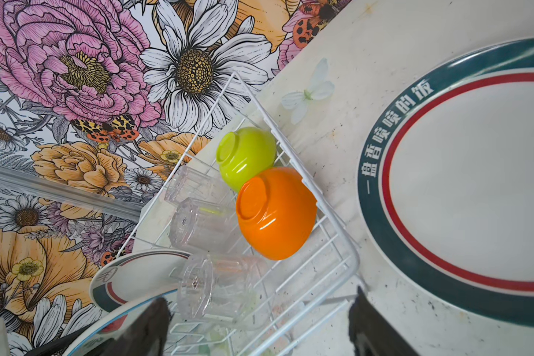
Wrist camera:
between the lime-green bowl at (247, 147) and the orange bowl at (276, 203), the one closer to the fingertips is the orange bowl.
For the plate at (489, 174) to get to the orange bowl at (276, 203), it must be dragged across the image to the left.
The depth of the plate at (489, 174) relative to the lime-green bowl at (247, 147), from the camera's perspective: closer.
